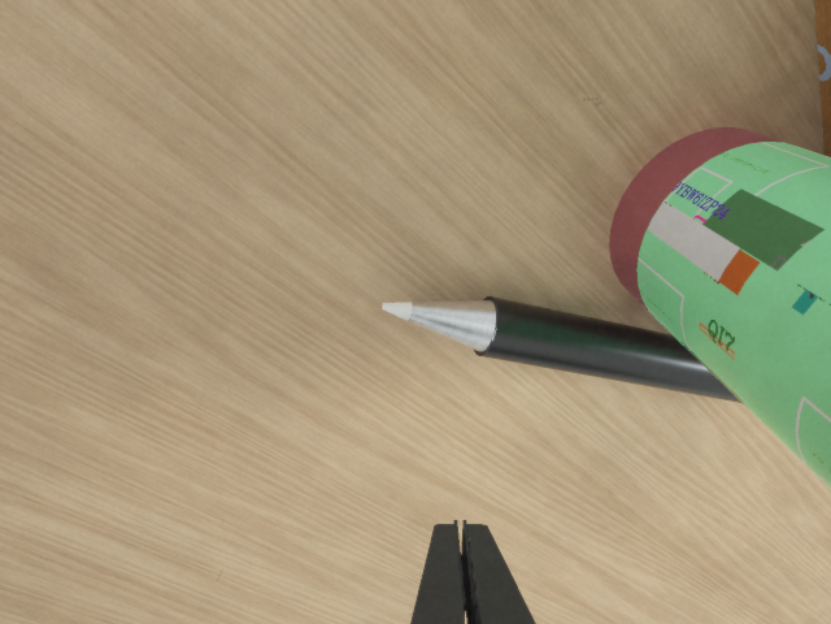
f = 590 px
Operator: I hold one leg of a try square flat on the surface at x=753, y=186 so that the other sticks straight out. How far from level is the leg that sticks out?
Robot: 0°.
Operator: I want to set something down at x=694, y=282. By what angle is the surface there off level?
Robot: 90°.
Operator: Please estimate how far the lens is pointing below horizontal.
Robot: 59°.
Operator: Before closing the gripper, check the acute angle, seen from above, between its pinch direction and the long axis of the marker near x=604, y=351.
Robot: 17°.
